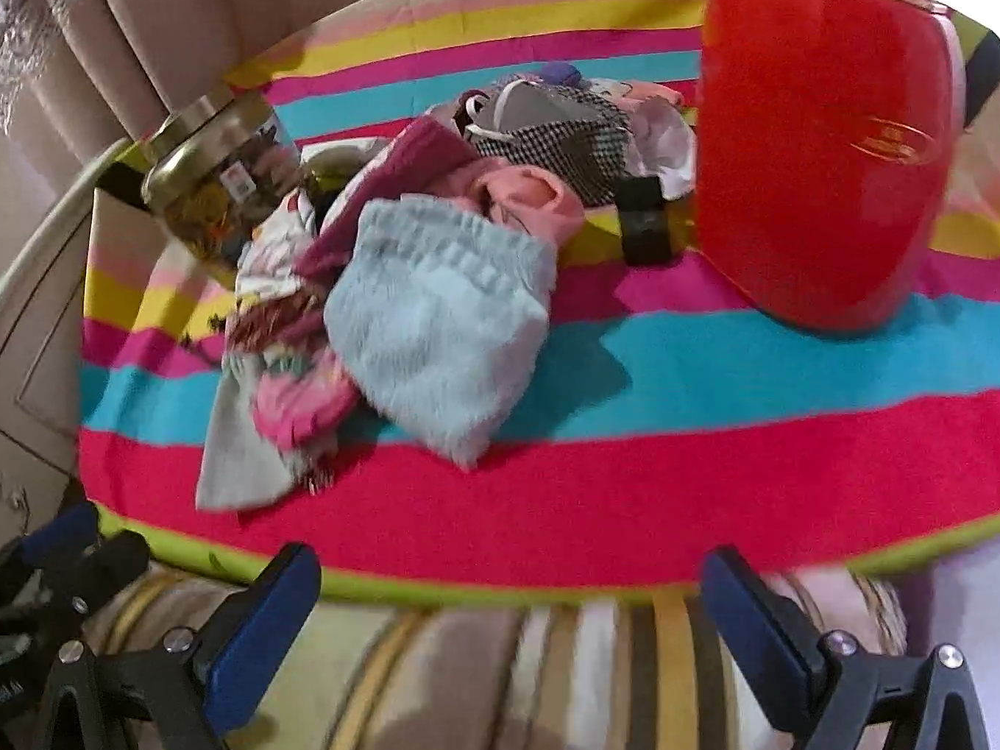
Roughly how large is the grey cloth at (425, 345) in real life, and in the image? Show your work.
True span: about 9.8 cm
Opposite edges: (394, 421), (478, 216)
Span in pixels = sqrt((478 - 394)^2 + (421 - 216)^2) = 222 px
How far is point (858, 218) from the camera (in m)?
0.12
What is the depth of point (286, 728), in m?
0.10
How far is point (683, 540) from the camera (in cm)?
16.1
